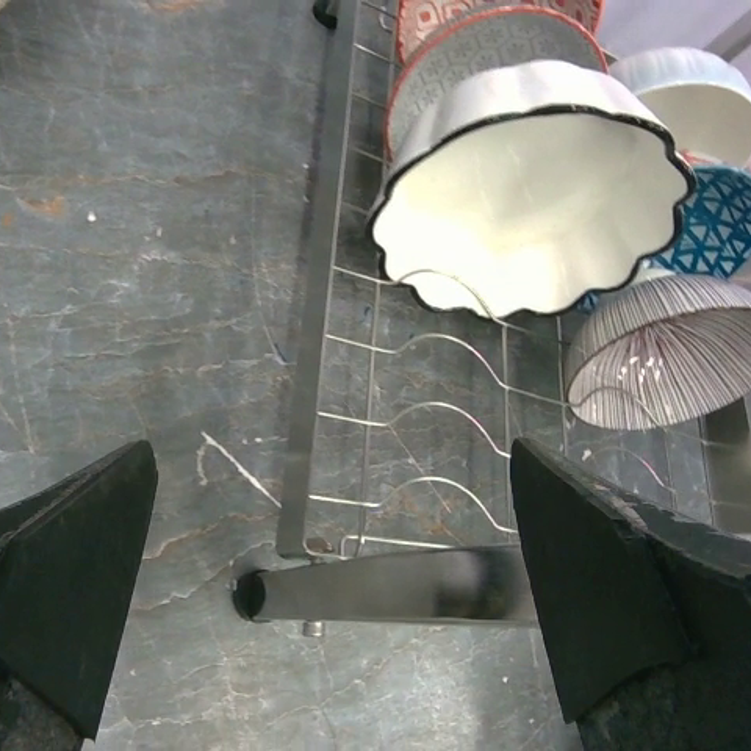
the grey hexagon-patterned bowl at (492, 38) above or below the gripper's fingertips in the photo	above
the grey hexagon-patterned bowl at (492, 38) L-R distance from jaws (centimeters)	7.9 to the right
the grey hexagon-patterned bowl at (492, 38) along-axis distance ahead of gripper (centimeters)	23.4
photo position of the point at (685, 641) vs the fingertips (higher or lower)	lower
